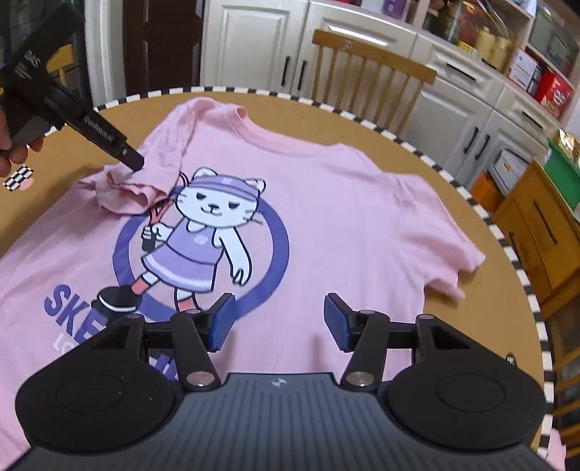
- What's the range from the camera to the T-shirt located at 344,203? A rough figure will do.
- 283 millimeters.
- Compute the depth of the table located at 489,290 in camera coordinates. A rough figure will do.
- 246 millimeters.
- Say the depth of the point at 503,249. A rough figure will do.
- 299 millimeters.
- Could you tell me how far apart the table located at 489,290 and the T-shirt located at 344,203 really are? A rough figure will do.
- 202 millimeters.
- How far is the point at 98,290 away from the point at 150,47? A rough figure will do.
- 2030 millimeters.
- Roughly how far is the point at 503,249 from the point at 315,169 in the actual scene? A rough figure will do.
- 296 millimeters.
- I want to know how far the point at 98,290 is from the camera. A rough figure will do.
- 179 millimeters.
